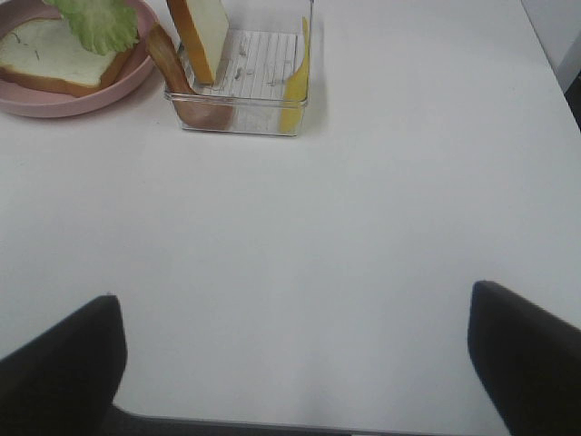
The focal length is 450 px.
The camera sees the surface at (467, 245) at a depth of 38.3 centimetres.
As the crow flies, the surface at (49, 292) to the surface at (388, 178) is 29.9 centimetres.
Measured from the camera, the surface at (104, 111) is 46.4 centimetres away.
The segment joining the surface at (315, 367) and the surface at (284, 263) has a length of 8.4 centimetres.
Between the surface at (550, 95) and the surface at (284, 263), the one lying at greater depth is the surface at (550, 95).
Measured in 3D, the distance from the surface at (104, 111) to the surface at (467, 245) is 37.0 centimetres.
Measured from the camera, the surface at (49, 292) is 34.9 centimetres away.
